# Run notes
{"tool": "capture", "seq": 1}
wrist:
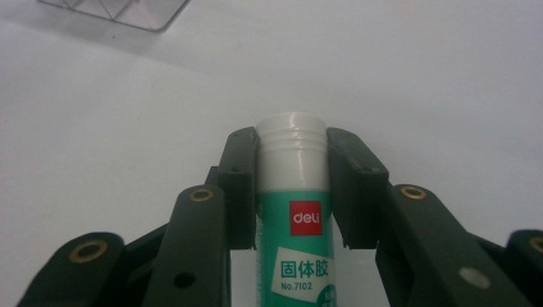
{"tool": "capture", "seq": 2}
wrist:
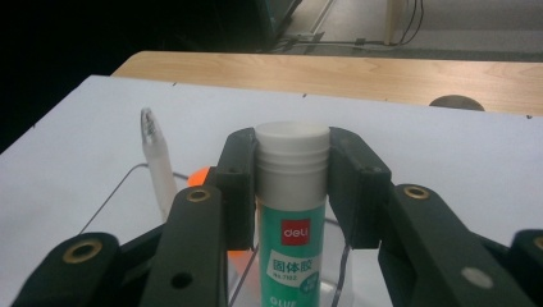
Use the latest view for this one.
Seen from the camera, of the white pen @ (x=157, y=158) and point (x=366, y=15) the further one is point (x=366, y=15).
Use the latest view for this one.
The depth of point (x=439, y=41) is one hundred thirty-six centimetres.
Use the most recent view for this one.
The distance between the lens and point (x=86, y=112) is forty-two centimetres.
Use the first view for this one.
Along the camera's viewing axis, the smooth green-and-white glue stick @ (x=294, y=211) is nine centimetres out.
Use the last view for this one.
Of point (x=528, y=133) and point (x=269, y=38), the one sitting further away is point (x=269, y=38).
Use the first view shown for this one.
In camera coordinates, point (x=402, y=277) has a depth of seven centimetres.
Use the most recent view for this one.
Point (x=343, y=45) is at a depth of one hundred fifty-three centimetres.
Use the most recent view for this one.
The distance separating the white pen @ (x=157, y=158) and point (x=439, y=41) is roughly one hundred sixty-one centimetres.
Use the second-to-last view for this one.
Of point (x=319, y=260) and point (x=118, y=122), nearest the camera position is point (x=319, y=260).
